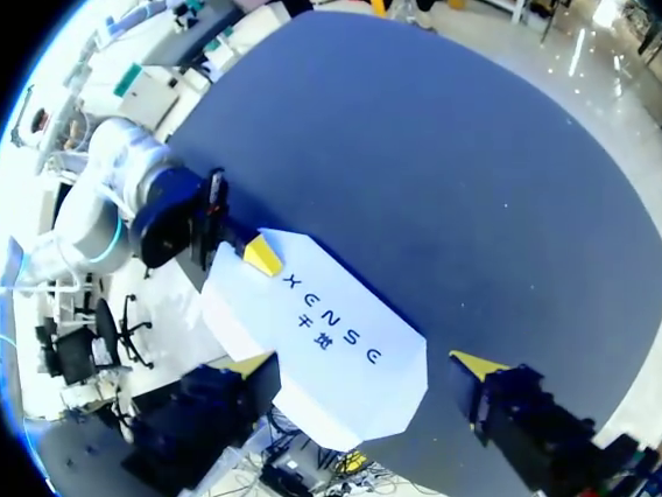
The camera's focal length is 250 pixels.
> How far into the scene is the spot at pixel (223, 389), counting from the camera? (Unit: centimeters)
6.9 centimeters
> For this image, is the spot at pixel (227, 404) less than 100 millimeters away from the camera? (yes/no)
yes
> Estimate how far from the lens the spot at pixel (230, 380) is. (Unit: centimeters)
7.5 centimeters
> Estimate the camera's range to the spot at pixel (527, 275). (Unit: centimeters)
24.5 centimeters
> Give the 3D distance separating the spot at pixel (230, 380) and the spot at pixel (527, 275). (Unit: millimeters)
342 millimeters
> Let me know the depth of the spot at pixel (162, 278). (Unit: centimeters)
152.9 centimeters
